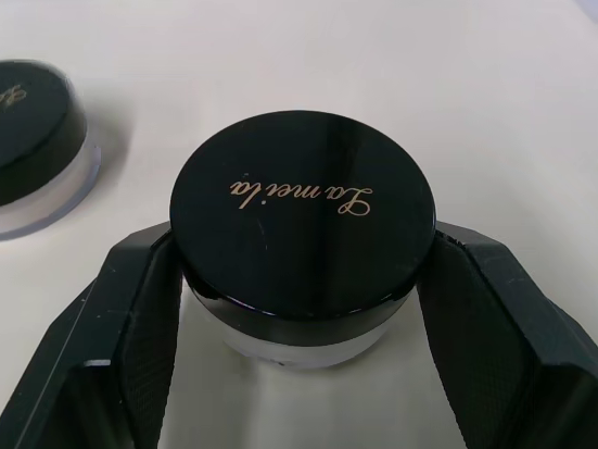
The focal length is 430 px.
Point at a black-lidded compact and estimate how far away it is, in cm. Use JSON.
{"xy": [303, 233], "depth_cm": 8.0}
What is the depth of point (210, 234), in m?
0.080
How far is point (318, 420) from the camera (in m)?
0.089
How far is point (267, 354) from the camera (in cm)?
8.6
